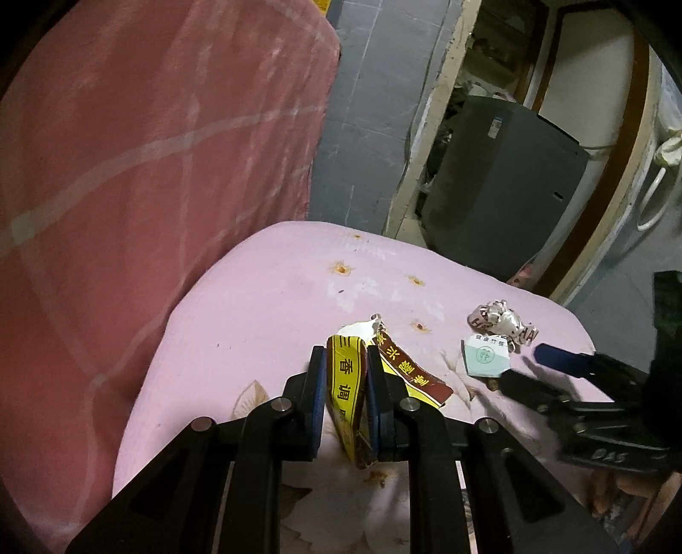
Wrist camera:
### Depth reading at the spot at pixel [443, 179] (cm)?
121.9

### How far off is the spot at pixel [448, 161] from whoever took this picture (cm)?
117.9

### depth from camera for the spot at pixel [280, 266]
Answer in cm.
19.1

